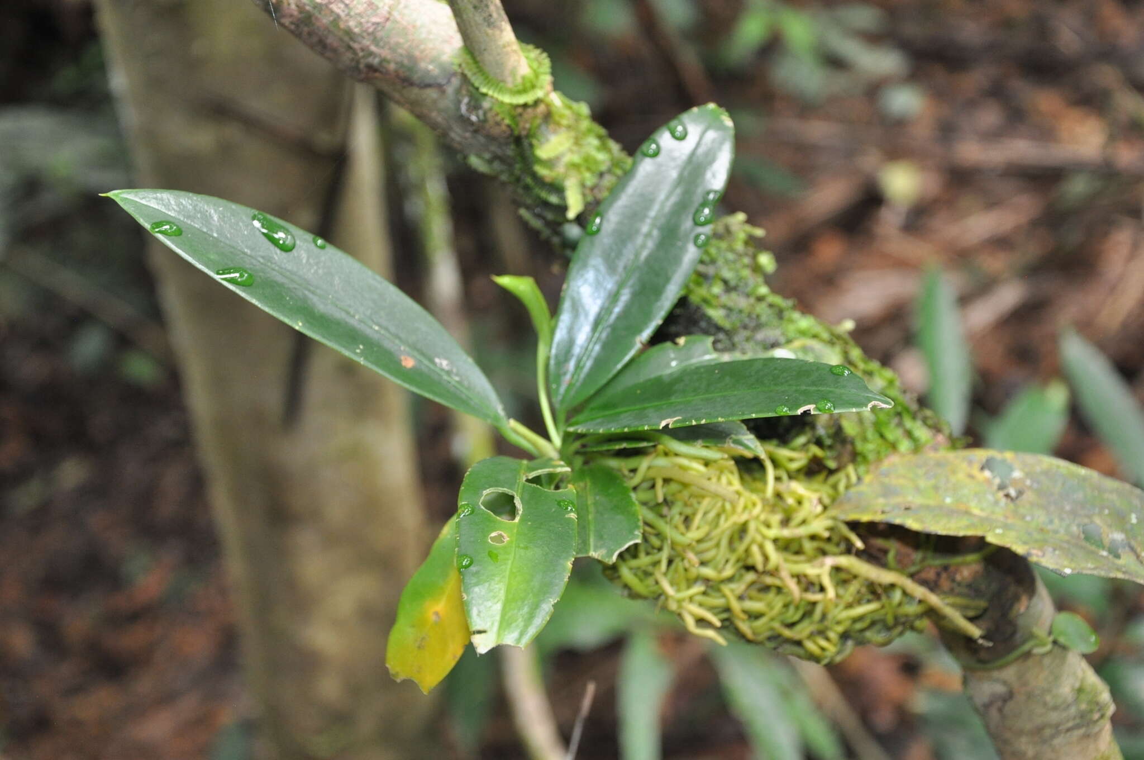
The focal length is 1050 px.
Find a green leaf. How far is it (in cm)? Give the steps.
Pixel: (317, 293)
Edge pixels: (118, 190), (503, 407)
Apparent size = √((503 − 118)² + (407 − 190)²) = 442 px
Actual size ≈ 10.1 cm
Depth = focal length × actual size / apparent size = 1050 × 10.1 / 442 = 24.0 cm
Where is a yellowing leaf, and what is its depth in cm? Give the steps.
Pixel: (429, 620)
Edge pixels: (418, 683), (454, 518)
Apparent size = √((454 − 418)² + (683 − 518)²) = 169 px
Actual size ≈ 3.9 cm
Depth = focal length × actual size / apparent size = 1050 × 3.9 / 169 = 24.2 cm
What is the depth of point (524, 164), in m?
0.259
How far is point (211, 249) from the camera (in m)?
0.227
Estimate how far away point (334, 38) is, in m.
0.229
